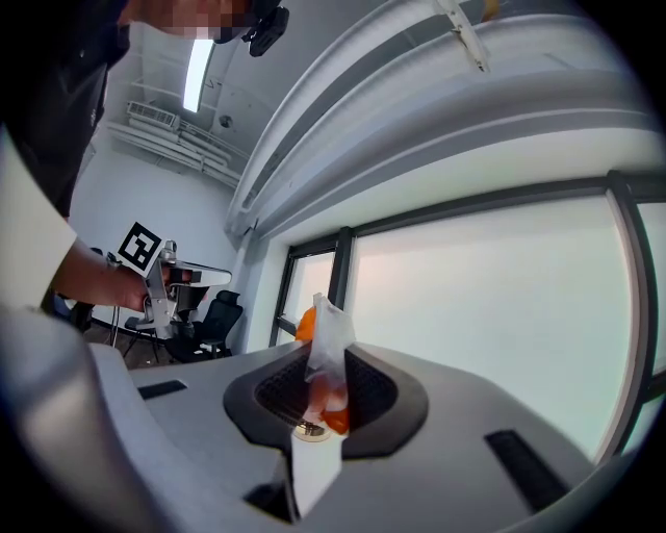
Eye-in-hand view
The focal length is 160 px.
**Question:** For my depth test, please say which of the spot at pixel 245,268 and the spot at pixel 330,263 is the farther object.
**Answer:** The spot at pixel 245,268.

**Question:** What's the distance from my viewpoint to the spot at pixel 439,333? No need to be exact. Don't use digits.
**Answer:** Sixty-one centimetres.

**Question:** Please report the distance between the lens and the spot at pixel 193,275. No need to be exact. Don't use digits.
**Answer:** Twenty centimetres.

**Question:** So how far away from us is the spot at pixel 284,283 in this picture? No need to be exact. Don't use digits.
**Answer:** One hundred seventy-eight centimetres.

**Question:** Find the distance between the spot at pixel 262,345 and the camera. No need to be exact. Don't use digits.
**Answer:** One hundred sixty centimetres.

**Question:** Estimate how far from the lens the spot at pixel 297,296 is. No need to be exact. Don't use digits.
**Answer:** One hundred sixty-two centimetres.

